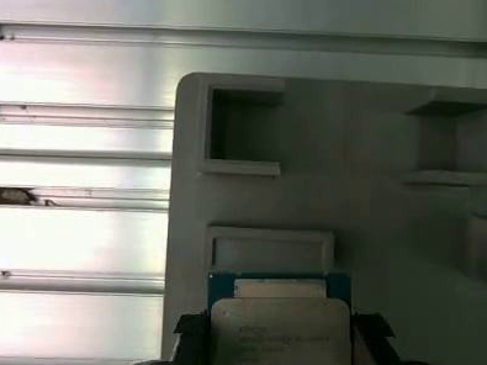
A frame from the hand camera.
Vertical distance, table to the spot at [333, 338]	9.0 cm.
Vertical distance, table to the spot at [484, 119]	3.3 cm.
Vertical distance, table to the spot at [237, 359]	9.0 cm.
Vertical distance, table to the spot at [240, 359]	9.0 cm.
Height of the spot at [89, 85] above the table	0.0 cm.
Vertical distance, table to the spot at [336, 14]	0.0 cm.
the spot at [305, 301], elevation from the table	8.9 cm.
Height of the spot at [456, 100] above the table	4.3 cm.
